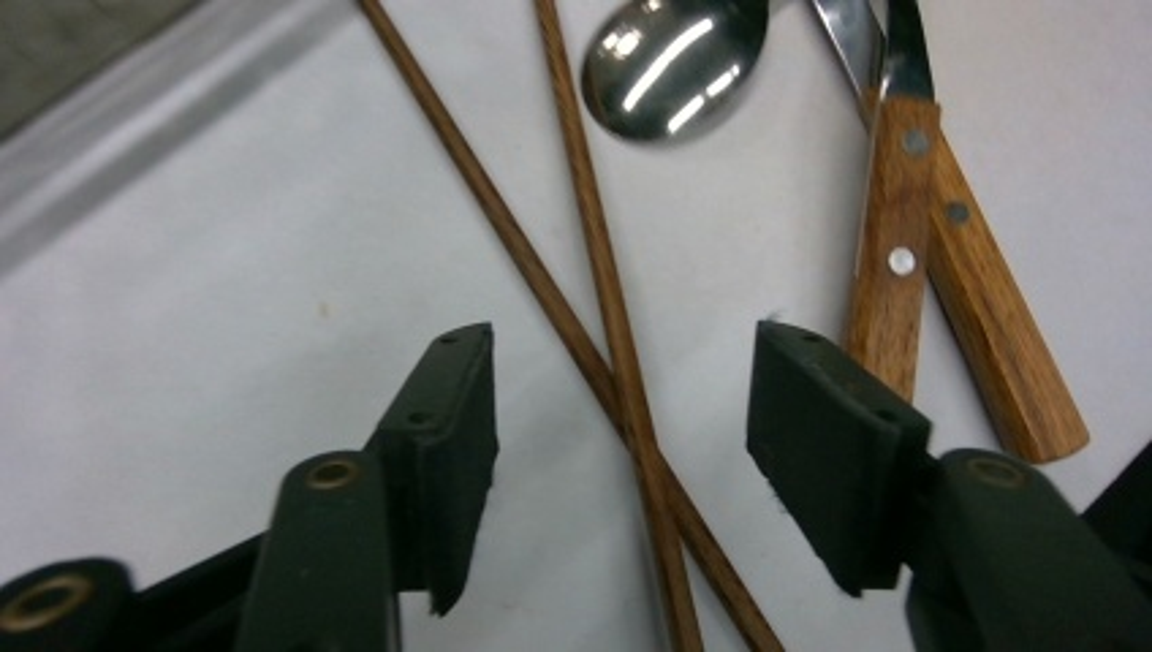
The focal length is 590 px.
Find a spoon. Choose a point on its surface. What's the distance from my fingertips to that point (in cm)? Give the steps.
Where the fingertips would meet: pixel (626, 366), depth ~ 11.4 cm
Spoon: pixel (675, 50), depth ~ 15.2 cm
Ahead = object depth - fingertip depth = 15.2 - 11.4 = 3.8 cm
Right of the fingertips ~ 1.6 cm
Down from the fingertips ~ -7.9 cm
Total distance = sqrt(ahead**2 + right**2 + down**2) = sqrt(3.8**2 + 1.6**2 + (-7.9)**2) = 8.9 cm
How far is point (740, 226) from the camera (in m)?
0.148
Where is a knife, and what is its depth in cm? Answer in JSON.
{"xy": [1039, 425], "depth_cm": 13.5}
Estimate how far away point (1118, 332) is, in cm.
15.0
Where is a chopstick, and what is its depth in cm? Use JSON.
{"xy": [713, 563], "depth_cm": 13.7}
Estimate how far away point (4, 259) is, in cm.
13.6
